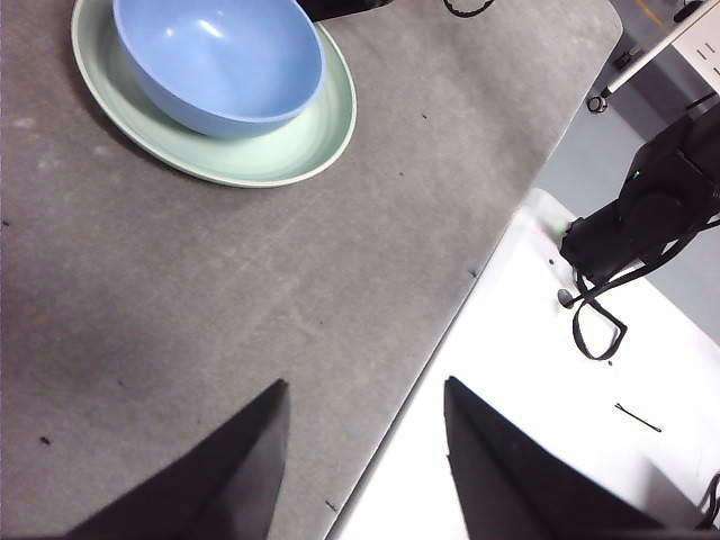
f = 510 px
[request] Quick sanity check: is the green plate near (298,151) closer than 50 centimetres to the end effector tips?
[reply] yes
[request] Is the blue bowl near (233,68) leftward or rightward of the gripper?
[reply] left
[request] Along the gripper's forward direction, how far do the fingertips have left to the blue bowl? (in cm)
[reply] about 31.9 centimetres
[request] What's the image-vertical offset of the blue bowl from the gripper's line in the wrist camera? (in cm)
[reply] up: 7.9 centimetres
